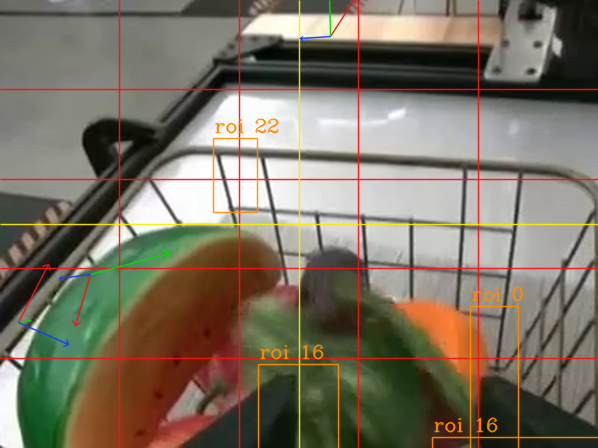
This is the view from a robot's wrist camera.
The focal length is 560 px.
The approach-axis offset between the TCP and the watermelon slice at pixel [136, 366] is 9.4cm.
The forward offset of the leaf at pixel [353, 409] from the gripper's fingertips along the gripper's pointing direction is 1.2cm.
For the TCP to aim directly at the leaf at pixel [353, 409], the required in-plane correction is 0.7cm to the left and 1.0cm down.
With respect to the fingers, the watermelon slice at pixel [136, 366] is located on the left.
